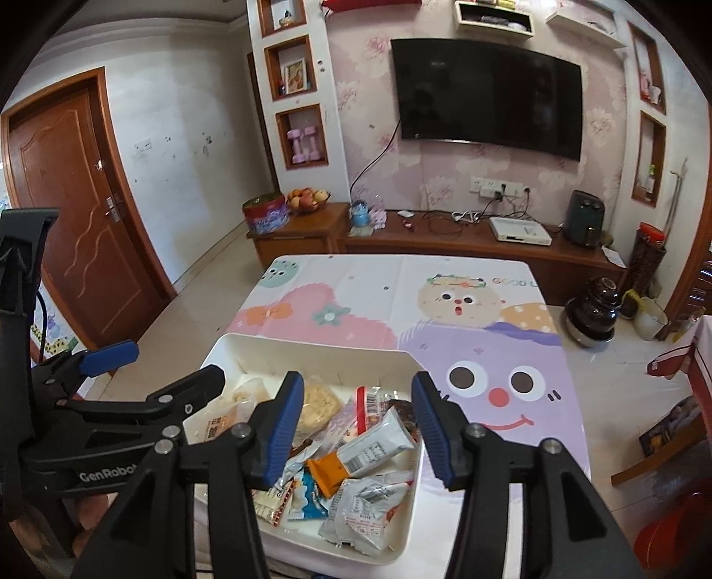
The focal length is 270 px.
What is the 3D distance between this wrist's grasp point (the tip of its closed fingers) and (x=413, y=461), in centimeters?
23.9

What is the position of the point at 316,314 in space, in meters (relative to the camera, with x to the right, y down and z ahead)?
(-0.082, 0.017, 0.538)

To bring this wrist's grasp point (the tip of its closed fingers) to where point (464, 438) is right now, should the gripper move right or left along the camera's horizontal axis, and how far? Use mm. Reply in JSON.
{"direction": "right", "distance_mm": 32}

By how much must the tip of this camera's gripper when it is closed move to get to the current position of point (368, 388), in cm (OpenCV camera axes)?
(1.4, 8.2, 25.0)

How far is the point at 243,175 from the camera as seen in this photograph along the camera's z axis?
262.0cm

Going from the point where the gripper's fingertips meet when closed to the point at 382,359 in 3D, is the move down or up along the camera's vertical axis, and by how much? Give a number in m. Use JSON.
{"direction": "down", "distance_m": 0.031}

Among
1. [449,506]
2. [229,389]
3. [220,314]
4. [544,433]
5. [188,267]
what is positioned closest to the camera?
[449,506]

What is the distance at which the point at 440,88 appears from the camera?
3.422ft

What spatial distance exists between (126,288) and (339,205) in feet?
5.960

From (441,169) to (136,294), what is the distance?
2447 millimetres

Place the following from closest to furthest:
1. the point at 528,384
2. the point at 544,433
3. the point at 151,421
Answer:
the point at 151,421, the point at 544,433, the point at 528,384

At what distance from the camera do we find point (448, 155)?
1.338 m

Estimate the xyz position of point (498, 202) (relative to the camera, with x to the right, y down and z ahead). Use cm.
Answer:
(85.6, -62.5, 141.4)

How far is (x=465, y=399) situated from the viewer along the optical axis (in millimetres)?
357

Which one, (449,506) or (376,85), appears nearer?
(449,506)

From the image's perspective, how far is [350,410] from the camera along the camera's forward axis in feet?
1.108

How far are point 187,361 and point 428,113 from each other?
197.1 centimetres

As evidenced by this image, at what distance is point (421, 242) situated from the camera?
4.350ft

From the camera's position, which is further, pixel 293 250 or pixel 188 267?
pixel 188 267

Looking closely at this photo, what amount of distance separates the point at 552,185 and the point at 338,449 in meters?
1.767

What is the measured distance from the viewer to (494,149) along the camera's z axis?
1.225 meters

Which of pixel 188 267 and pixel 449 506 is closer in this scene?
pixel 449 506

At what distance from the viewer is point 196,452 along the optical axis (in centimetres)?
6.6

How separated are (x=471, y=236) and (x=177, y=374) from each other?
1.823m

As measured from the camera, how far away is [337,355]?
358 millimetres

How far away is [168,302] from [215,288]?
0.497m

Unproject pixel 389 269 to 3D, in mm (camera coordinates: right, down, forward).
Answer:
(73, -84, 624)
